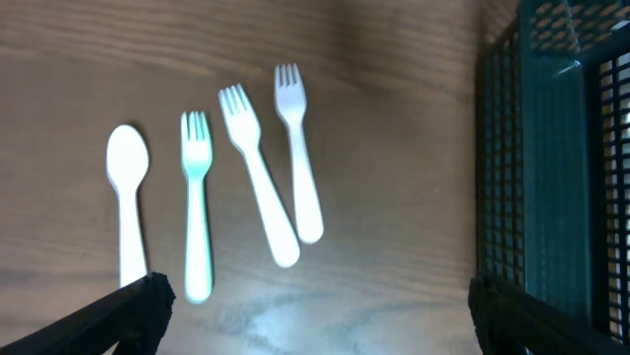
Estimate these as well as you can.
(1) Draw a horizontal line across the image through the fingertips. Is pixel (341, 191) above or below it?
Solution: above
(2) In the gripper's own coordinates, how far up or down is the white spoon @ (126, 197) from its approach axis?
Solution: 6.5 cm down
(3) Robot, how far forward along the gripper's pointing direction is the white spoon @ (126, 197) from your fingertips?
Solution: approx. 16.9 cm
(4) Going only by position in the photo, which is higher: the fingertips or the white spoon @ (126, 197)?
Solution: the white spoon @ (126, 197)
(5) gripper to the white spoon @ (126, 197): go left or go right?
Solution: left
